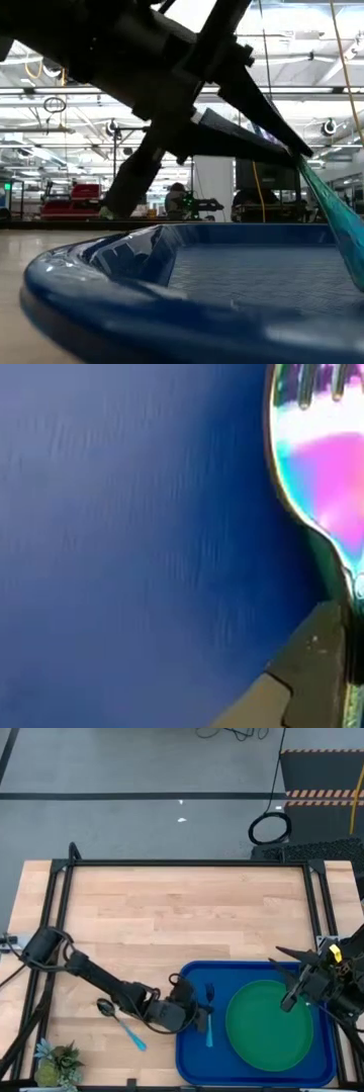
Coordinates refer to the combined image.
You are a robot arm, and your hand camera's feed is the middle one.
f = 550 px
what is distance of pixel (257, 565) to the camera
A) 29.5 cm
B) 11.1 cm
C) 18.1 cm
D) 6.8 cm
C
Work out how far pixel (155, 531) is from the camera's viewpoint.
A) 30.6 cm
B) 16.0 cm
B
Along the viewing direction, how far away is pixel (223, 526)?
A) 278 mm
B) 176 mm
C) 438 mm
B
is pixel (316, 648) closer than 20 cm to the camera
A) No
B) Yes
B
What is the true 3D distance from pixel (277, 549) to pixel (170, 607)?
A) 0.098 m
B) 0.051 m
B
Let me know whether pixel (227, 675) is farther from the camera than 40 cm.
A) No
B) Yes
A
